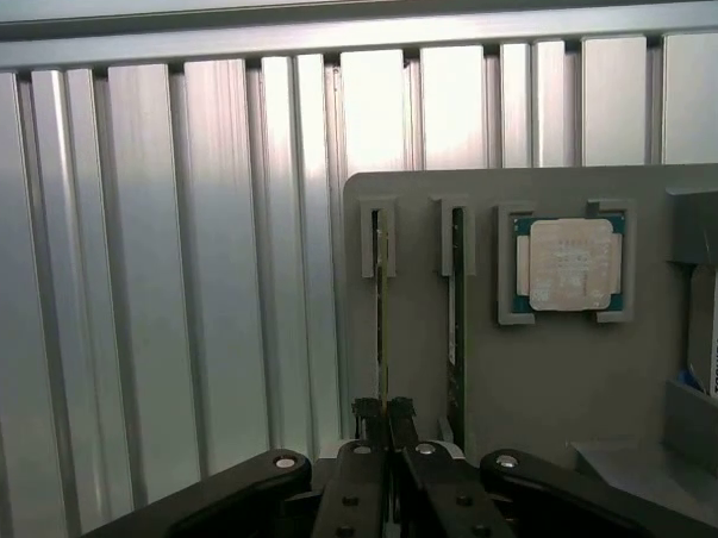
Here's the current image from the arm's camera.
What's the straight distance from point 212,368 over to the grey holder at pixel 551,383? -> roughly 178 mm
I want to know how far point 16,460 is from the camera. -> roughly 261 mm
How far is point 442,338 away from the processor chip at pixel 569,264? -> roughly 70 mm
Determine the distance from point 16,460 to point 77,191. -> roughly 156 mm
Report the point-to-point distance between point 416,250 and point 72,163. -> roughly 187 mm
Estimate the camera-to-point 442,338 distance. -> roughly 235 mm
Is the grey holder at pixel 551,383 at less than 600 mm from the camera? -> yes
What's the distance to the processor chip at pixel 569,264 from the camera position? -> roughly 218 mm
